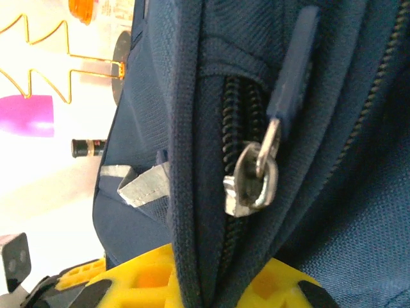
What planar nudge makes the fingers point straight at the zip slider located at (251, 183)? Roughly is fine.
10 millimeters right; 43 millimeters up
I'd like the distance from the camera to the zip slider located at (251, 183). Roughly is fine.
Approx. 56 millimeters
